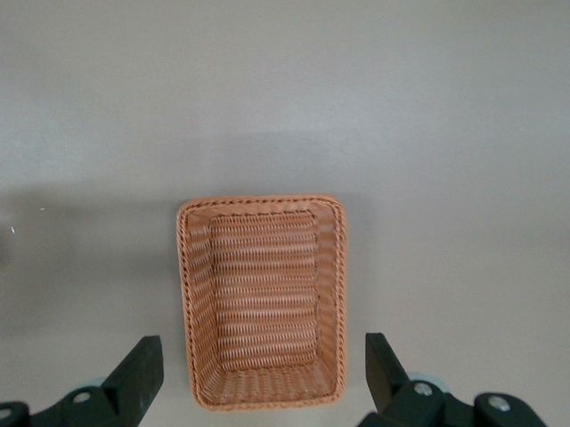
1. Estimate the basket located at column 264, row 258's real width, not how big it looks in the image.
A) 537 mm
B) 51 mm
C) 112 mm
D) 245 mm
D)
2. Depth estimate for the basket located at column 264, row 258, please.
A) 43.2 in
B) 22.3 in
B)
